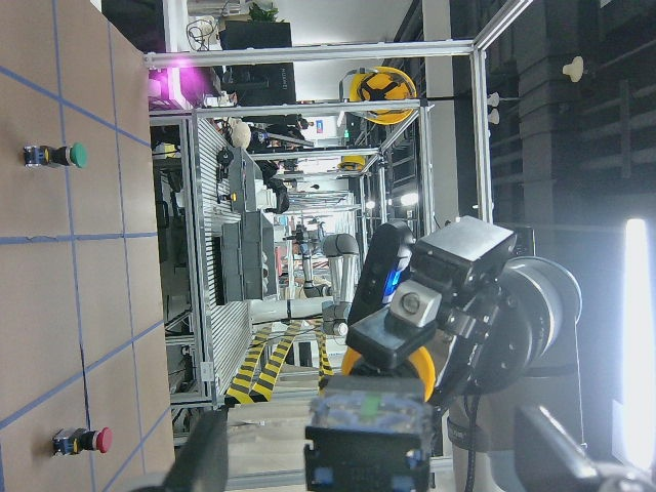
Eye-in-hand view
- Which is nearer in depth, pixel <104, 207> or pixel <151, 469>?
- pixel <104, 207>
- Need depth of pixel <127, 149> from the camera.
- 1.106 m
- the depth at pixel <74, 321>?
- 0.825 m
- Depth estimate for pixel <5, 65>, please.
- 0.667 m
